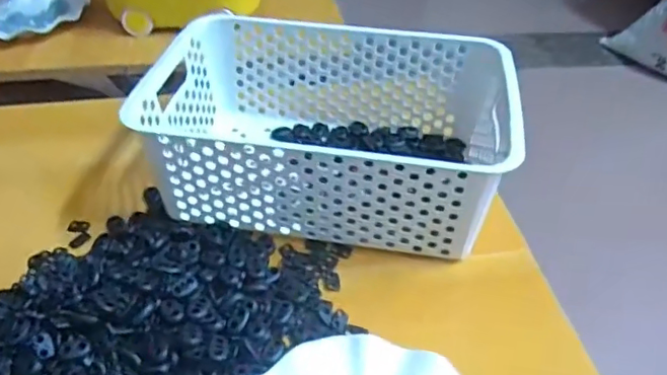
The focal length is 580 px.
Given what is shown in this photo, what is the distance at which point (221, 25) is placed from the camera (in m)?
0.581

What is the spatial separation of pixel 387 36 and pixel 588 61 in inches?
60.18

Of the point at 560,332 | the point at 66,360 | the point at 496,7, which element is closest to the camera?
the point at 66,360

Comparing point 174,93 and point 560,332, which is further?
point 174,93

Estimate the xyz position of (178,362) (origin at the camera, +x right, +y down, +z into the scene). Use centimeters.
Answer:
(-10.5, 11.9, 39.2)

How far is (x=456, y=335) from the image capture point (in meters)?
0.474

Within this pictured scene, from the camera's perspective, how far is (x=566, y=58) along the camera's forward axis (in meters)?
1.872

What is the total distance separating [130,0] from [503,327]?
0.627m

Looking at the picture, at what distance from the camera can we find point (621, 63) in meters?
1.846

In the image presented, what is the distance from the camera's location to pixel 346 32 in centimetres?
57.3

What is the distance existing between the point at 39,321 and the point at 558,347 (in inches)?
14.86

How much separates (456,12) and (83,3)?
1.358 m

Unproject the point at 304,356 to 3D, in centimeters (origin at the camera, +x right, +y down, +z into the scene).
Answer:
(-2.0, 11.5, 39.5)

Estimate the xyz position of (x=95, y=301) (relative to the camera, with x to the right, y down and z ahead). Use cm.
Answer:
(-16.8, 8.1, 40.6)

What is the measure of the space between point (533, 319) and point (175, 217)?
30.8cm

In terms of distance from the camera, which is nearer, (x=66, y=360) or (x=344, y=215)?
(x=66, y=360)

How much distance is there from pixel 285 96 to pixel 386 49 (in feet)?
0.397

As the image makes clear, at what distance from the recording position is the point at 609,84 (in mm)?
1900

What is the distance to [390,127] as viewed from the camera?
61.5 centimetres

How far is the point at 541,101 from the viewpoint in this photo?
1.945 metres

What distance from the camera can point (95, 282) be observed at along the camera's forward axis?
1.414ft

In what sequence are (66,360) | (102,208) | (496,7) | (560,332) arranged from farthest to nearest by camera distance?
(496,7) > (102,208) > (560,332) > (66,360)

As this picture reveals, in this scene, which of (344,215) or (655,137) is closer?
(344,215)
